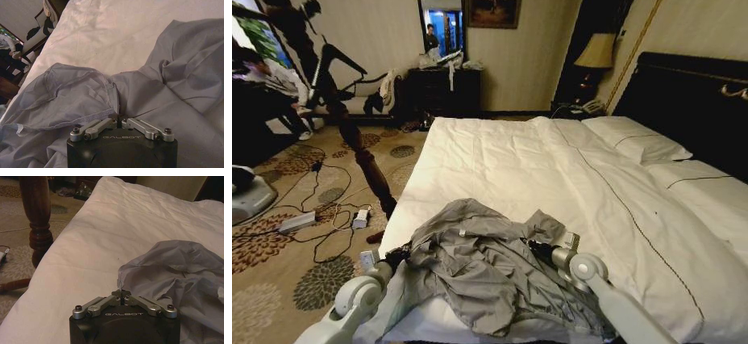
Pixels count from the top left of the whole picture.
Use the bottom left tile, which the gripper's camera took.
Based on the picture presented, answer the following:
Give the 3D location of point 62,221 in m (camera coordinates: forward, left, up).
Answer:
(1.812, 0.667, 0.534)

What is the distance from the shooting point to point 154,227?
59.7cm

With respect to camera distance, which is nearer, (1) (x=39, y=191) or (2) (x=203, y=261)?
(2) (x=203, y=261)

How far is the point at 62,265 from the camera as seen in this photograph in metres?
0.296

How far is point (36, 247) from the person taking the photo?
62.1 centimetres

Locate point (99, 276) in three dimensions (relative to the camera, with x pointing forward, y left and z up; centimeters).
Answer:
(29.3, 2.9, -3.1)

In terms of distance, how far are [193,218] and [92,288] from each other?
938 millimetres

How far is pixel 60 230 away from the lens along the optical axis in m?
1.623

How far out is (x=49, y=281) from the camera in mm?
257

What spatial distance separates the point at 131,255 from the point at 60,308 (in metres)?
0.235

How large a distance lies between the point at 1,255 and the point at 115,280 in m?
1.115

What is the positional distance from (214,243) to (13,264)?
1.340 metres

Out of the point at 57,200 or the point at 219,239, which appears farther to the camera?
the point at 57,200

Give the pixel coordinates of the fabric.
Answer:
(120, 286)

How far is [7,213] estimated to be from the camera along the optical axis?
1.657m

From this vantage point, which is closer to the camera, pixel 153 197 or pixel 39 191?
pixel 39 191

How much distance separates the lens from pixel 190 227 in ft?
2.386

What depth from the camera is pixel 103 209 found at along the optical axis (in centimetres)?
62.0
